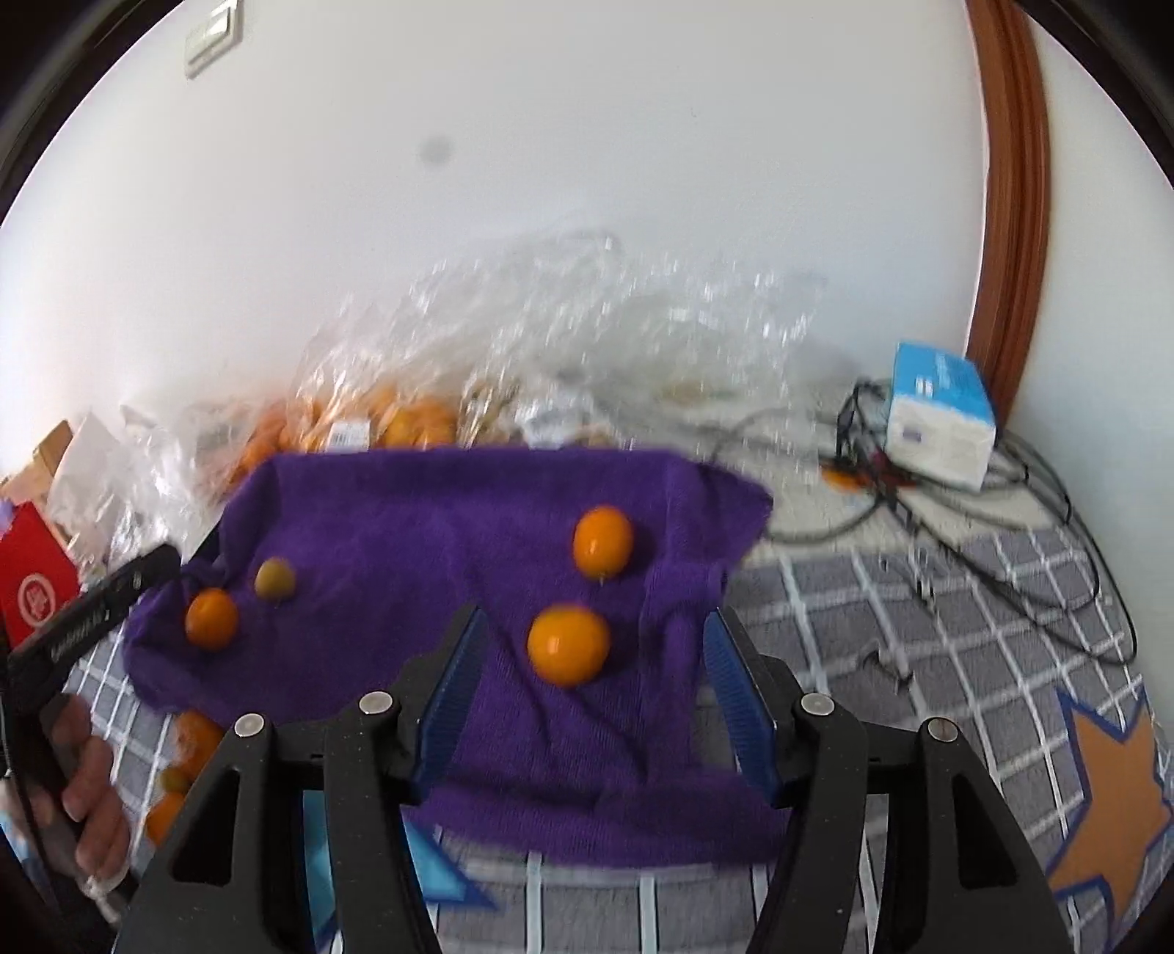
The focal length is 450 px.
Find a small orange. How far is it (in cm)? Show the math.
Location: (605, 538)
Opposite edges: (598, 580), (608, 505)
Apparent size = sqrt((608 - 598)^2 + (580 - 505)^2) = 76 px
Real size ≈ 3.8 cm
Distance = focal length * real size / apparent size = 450 * 3.8 / 76 = 22.5 cm
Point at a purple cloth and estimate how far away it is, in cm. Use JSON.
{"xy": [588, 773], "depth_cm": 15.6}
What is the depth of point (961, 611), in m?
0.19
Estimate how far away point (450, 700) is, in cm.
8.0
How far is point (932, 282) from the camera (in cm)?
32.2
